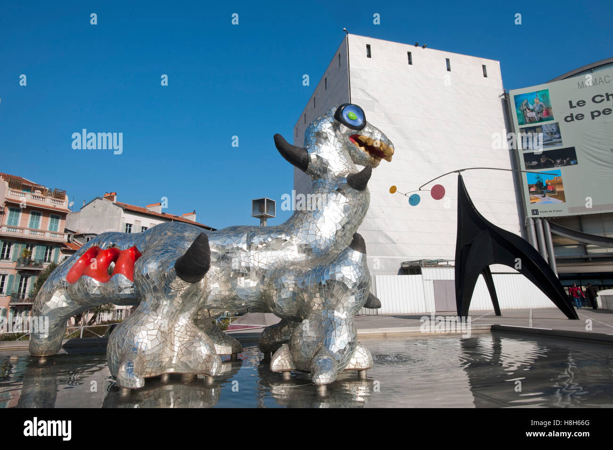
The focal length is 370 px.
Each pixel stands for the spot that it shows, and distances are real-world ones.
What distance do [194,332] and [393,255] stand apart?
72.9 feet

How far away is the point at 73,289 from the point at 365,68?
26.6 meters

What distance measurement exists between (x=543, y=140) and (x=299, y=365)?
32160 mm

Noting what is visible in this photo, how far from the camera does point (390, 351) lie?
6.58 metres

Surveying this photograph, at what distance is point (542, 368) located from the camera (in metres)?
4.64

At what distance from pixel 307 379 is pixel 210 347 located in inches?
48.9

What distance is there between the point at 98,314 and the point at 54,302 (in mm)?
20411

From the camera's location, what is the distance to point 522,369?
470cm

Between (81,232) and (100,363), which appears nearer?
(100,363)

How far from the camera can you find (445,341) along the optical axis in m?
7.79

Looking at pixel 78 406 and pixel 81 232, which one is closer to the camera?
pixel 78 406

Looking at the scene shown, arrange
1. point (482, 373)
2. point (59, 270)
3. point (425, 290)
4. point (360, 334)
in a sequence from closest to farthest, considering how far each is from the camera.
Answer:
point (482, 373), point (59, 270), point (360, 334), point (425, 290)

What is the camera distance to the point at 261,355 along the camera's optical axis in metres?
6.43

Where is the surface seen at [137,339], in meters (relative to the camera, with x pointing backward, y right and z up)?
(-3.98, -1.83, -1.24)

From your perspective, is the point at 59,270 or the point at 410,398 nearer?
the point at 410,398

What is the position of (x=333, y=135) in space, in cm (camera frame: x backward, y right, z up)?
(-534, 39, 130)

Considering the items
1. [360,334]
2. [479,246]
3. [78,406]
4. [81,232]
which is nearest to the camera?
[78,406]

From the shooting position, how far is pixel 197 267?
377 cm

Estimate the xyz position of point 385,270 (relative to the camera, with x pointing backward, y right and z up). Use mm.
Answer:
(-25000, 5415, -3101)

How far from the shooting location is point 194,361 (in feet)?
14.3

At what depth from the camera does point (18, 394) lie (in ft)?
12.8

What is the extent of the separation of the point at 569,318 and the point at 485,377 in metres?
8.37

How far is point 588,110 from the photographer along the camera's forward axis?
28.3 m
